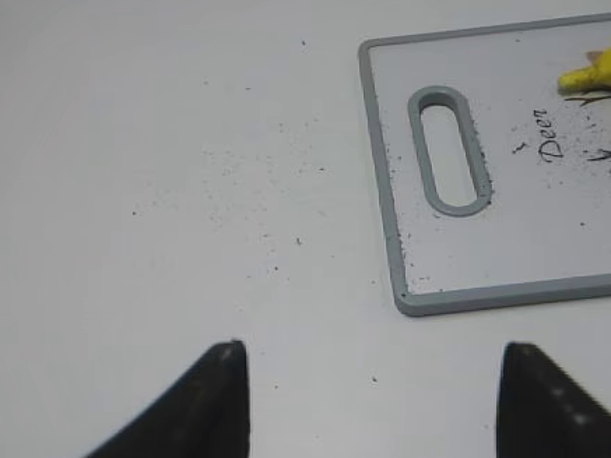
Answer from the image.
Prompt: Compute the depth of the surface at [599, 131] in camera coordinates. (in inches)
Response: 16.4 in

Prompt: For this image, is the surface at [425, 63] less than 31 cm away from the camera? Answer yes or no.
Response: No

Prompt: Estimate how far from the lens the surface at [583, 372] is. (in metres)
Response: 0.337 m

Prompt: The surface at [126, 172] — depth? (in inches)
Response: 17.7 in

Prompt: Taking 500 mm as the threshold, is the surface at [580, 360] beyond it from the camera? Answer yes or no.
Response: No

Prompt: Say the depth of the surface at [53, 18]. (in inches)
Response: 21.8 in

